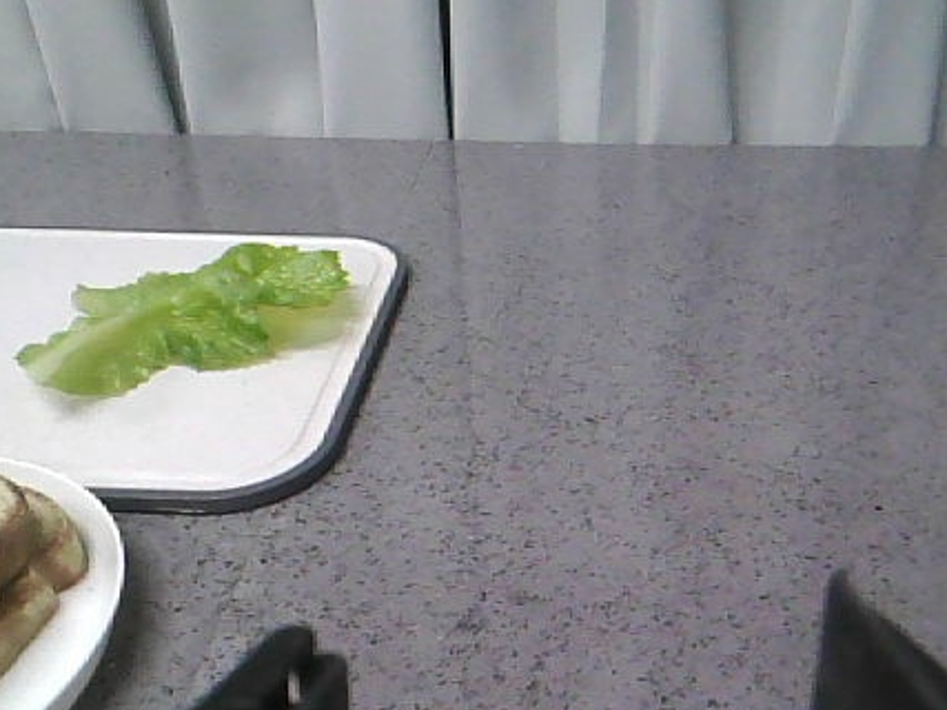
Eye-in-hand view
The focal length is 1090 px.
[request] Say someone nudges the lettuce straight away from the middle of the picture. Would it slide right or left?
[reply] left
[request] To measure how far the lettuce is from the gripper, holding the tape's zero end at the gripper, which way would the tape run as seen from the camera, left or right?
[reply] left
